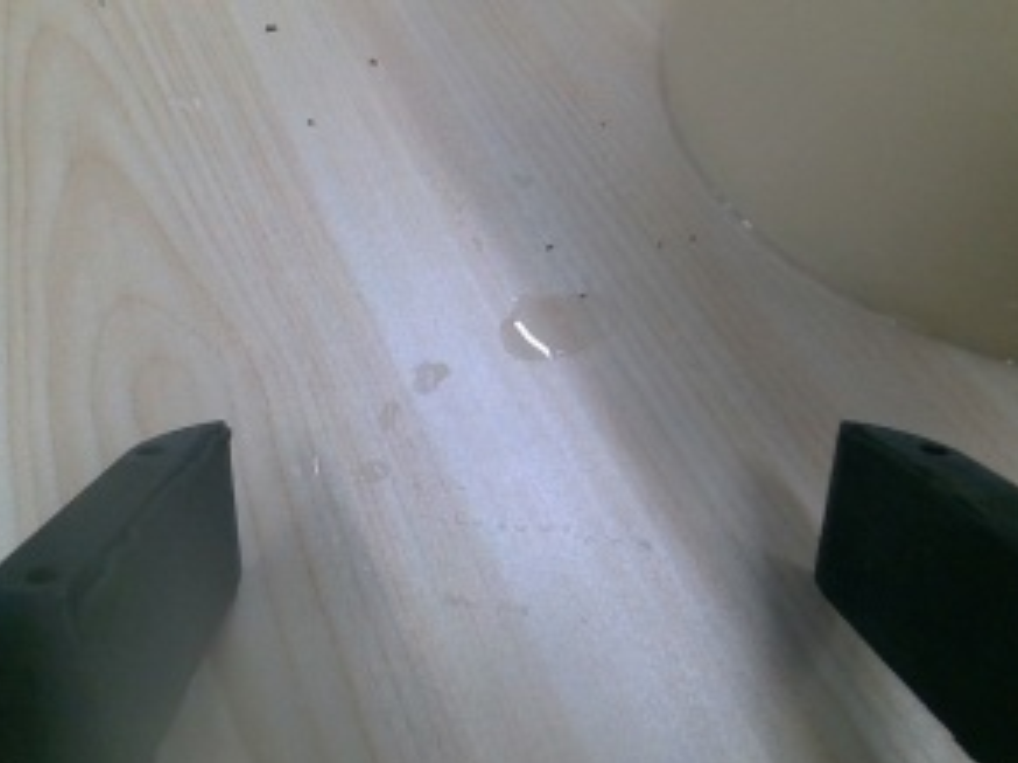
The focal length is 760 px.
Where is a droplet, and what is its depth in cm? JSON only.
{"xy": [550, 327], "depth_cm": 12.3}
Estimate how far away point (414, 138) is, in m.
0.14
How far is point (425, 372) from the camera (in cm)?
11.9
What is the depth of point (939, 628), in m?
0.07
